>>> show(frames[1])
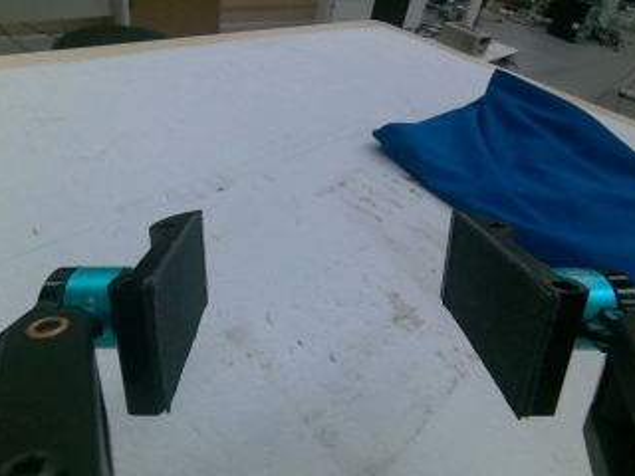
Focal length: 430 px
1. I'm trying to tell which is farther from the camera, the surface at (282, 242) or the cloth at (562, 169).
It's the cloth at (562, 169).
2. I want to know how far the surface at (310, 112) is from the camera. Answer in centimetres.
34 centimetres from the camera.
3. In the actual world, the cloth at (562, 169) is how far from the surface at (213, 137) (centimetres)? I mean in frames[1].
They're about 25 centimetres apart.
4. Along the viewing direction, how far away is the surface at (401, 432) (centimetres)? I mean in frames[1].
Roughly 15 centimetres from the viewpoint.
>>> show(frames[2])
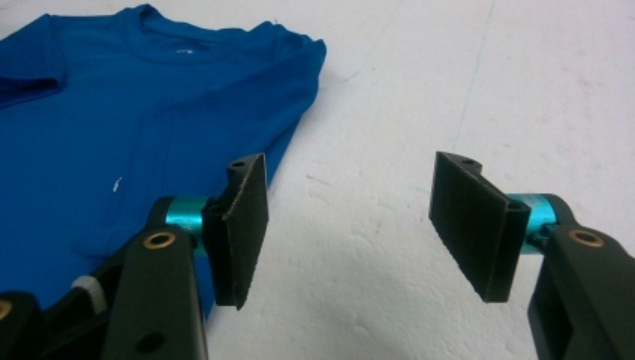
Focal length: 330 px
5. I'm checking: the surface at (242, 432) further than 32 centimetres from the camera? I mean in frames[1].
no
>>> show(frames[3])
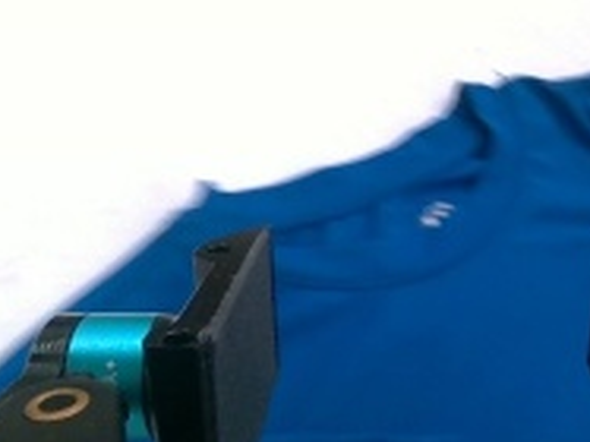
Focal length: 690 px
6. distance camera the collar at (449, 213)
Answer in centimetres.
The depth is 24 centimetres.
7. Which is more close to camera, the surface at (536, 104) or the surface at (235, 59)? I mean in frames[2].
Pretty sure it's the surface at (536, 104).
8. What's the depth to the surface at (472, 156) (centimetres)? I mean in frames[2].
Roughly 17 centimetres.
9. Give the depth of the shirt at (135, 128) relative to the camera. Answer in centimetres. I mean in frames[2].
About 20 centimetres.
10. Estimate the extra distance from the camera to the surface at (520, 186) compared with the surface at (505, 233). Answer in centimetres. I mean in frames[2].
About 8 centimetres.
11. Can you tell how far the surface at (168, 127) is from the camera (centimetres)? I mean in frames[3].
Approximately 26 centimetres.
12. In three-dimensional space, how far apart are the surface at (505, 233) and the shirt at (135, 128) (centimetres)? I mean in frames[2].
21 centimetres or so.
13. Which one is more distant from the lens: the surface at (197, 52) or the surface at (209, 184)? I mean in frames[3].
The surface at (197, 52).
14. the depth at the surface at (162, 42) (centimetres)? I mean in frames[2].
Looks like 27 centimetres.
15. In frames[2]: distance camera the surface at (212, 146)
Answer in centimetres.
19 centimetres from the camera.
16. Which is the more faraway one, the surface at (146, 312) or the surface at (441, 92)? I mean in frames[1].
the surface at (441, 92)
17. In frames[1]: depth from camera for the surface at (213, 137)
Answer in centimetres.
Estimated at 29 centimetres.
